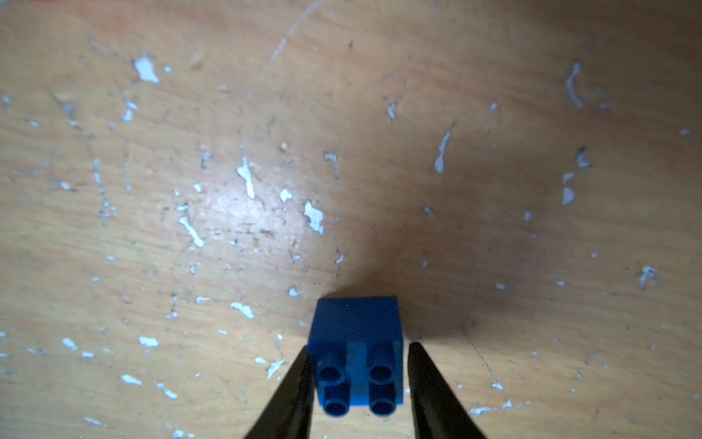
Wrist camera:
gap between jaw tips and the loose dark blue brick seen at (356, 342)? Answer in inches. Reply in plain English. About 0.8 inches straight-line.
